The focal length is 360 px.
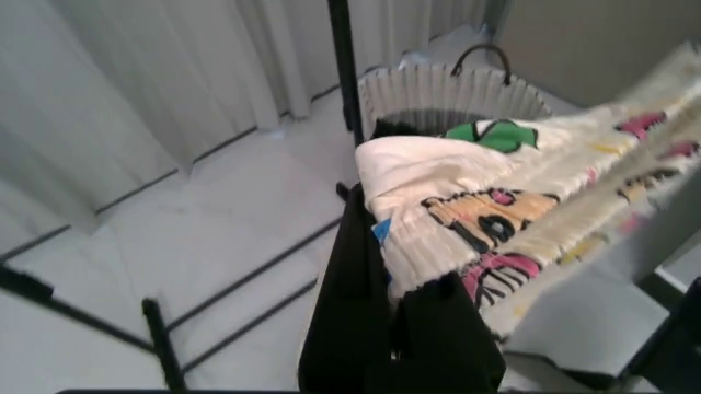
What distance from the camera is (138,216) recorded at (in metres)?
1.330

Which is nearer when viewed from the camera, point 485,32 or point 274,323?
point 274,323

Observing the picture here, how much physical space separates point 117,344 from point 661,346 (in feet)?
4.146

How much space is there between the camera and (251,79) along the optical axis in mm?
1360

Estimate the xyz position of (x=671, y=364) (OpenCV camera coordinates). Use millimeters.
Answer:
(416, 214, 456)

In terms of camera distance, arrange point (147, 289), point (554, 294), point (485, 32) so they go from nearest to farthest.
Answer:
point (554, 294)
point (147, 289)
point (485, 32)

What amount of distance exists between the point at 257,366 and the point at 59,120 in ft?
3.240

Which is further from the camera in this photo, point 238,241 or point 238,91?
point 238,91

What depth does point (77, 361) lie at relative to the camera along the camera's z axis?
1.030m

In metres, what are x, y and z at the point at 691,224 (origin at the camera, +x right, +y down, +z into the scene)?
(1.055, 0.080, 1.087)

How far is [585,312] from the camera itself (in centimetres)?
96.7

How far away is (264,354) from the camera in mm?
988

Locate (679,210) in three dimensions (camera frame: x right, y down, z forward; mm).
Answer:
(1048, 38, 1117)

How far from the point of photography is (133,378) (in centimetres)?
98.7

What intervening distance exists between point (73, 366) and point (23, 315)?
0.948 feet

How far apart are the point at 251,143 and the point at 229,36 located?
423mm

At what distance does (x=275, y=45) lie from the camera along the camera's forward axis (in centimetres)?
127.6

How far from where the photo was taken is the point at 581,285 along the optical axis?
1.010 m

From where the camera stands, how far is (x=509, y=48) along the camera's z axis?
1.543 metres

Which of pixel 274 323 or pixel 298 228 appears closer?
pixel 274 323

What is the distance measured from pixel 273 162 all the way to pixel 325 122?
0.297 meters

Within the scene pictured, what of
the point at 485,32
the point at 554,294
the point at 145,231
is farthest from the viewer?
the point at 485,32

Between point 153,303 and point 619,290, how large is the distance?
135.9 centimetres
